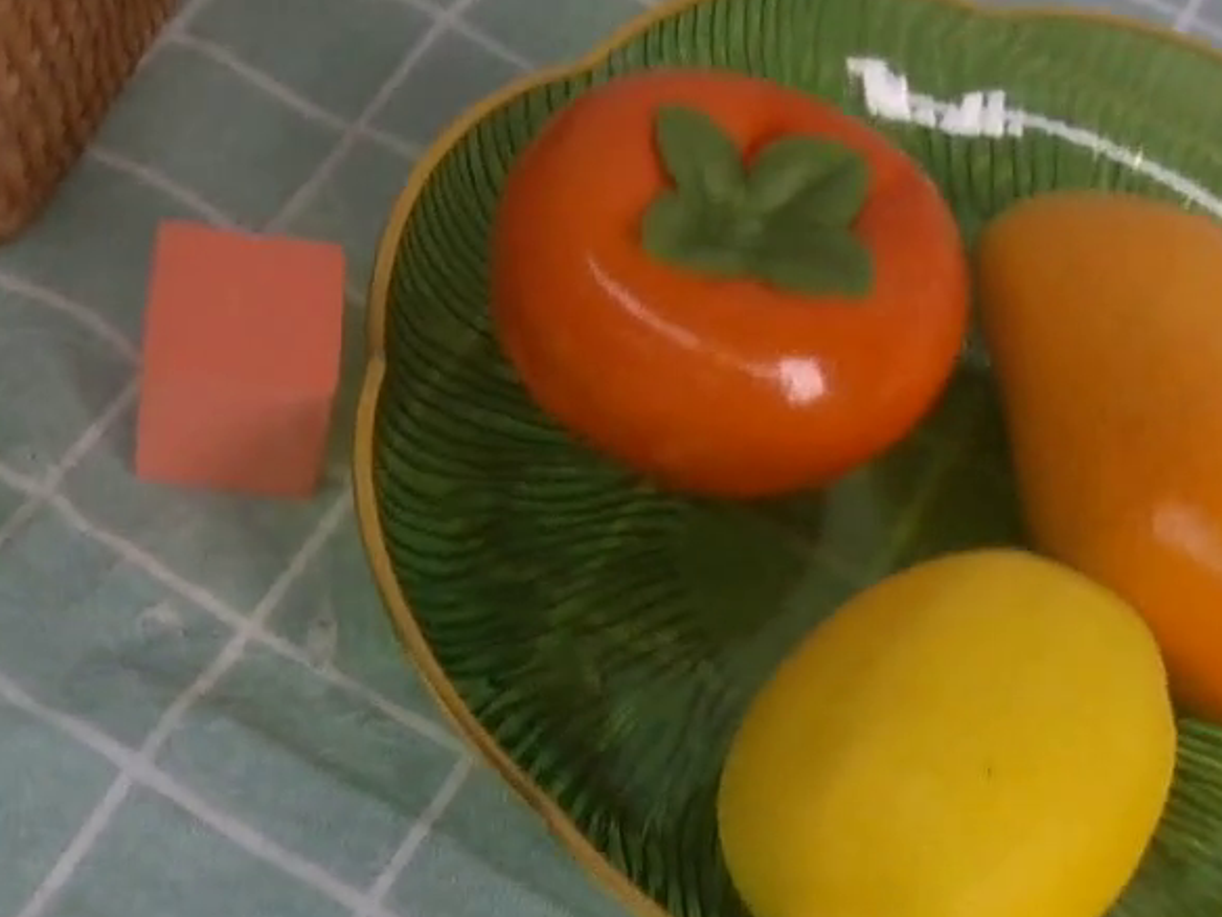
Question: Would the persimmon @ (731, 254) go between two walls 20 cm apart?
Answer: Yes.

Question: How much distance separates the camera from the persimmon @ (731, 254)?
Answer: Approximately 13.1 in.

